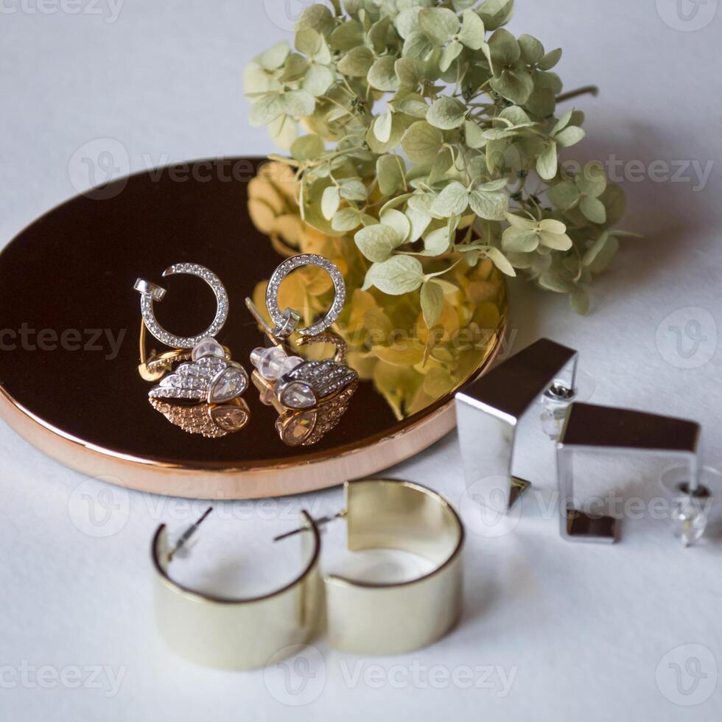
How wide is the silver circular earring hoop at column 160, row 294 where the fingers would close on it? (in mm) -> 16 mm
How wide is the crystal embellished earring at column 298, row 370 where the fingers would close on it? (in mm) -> 16 mm
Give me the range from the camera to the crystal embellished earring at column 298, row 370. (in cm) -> 28.0 cm
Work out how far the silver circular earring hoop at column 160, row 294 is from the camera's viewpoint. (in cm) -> 29.4 cm
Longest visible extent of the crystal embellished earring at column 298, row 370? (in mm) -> 27 mm
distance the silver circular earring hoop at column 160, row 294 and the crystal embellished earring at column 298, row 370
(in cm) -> 3.3 cm
